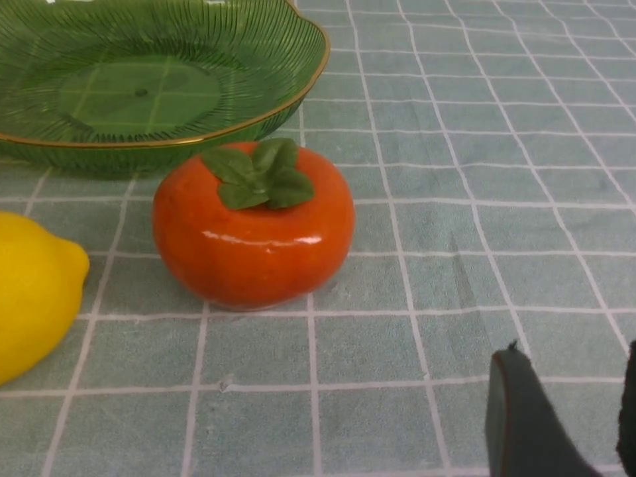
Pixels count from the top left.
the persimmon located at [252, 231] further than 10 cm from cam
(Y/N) Y
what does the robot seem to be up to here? probably picking up fruit, maybe to put in the green dish
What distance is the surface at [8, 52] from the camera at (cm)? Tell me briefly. 42.7 cm, roughly.
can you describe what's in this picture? a shiny orange-red fruit with green leaves on top sits on a grayish-green cloth with a white grid pattern. behind it at the upper left is a green dish with a gold rim, and part of a yellow lemon-like fruit shows at the left edge. dark gripper fingers poke in at the lower right.
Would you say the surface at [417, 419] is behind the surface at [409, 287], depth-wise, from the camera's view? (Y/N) N
